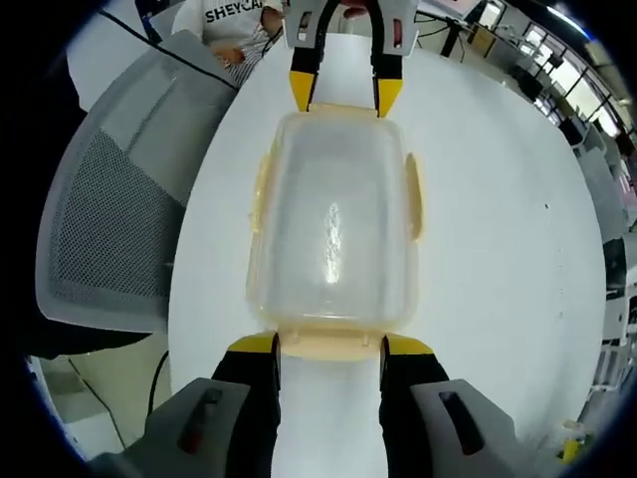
depth to the spot at (168, 332) (centimetres)	17.4
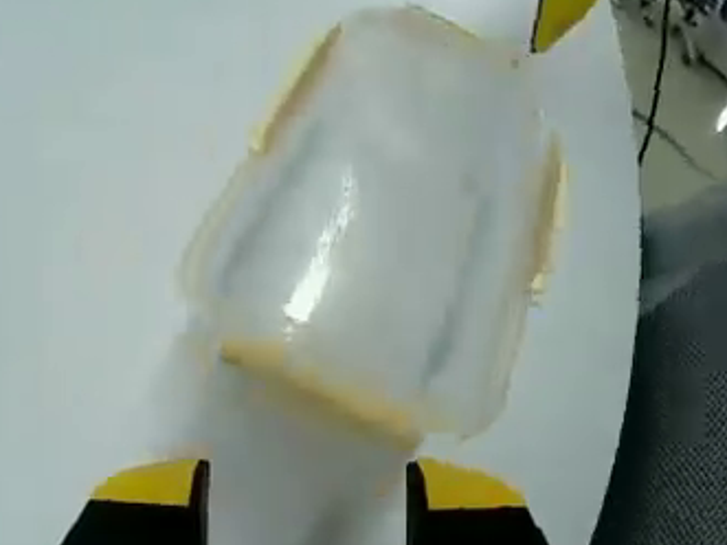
depth to the spot at (376, 297) (centimetres)	21.9
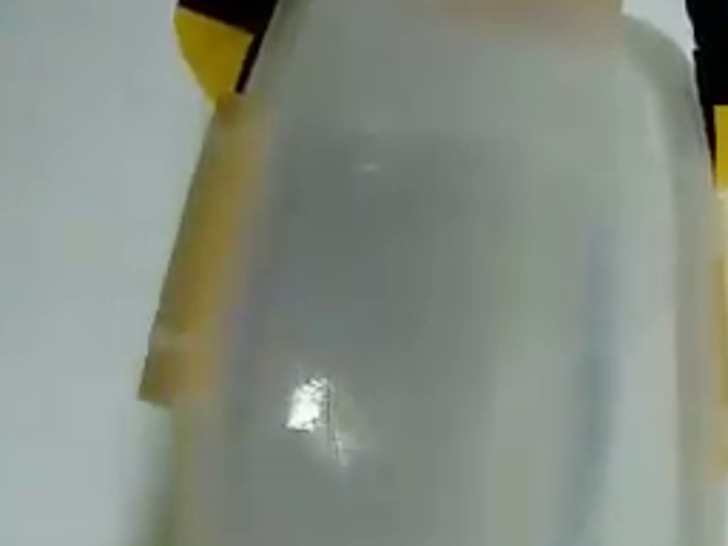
depth to the spot at (120, 4) (centimetres)	21.1
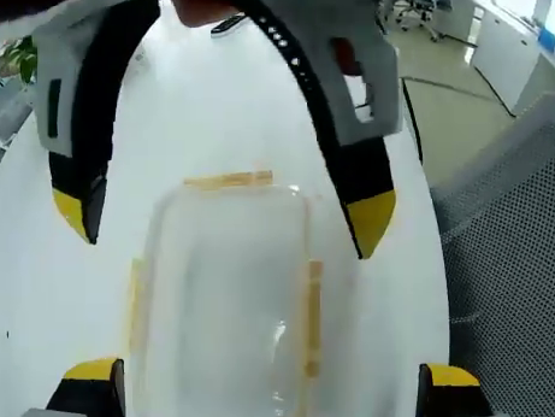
depth to the spot at (314, 381) (centimetres)	15.9
